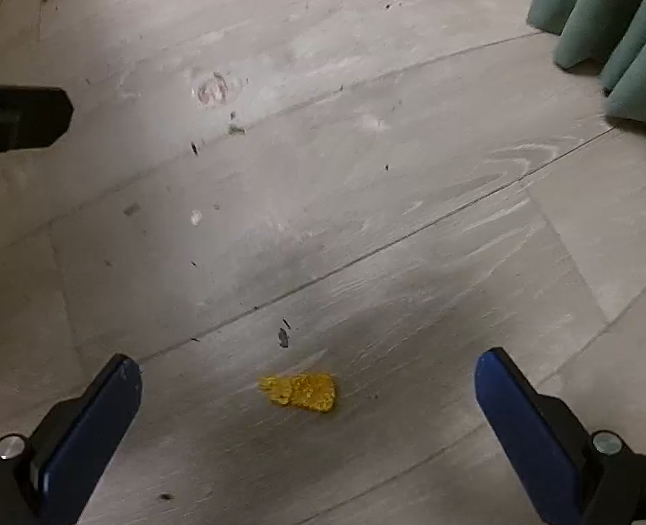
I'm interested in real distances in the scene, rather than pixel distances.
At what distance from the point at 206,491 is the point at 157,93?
381 mm

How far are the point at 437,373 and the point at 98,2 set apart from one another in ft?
2.12

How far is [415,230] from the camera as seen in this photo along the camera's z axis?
33.8 cm

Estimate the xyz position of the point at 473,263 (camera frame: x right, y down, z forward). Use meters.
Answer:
(0.124, 0.001, 0.328)

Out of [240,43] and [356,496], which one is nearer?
[356,496]

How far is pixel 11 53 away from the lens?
43.2 centimetres

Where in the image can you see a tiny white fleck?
[195, 217]

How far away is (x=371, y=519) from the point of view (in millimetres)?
263

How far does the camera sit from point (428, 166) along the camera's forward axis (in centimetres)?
35.8

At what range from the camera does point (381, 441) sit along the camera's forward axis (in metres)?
0.28

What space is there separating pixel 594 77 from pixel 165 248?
1.764ft

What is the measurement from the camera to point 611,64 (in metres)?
0.36

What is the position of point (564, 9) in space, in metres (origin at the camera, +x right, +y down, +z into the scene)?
(0.309, -0.312, 0.387)

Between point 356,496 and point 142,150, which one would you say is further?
point 142,150

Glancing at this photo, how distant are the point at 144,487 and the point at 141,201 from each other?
245 mm

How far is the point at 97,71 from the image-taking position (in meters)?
0.41

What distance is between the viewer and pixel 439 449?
280 mm

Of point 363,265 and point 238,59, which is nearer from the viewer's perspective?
point 363,265

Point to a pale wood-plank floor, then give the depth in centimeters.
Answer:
(379, 122), 37.5 centimeters
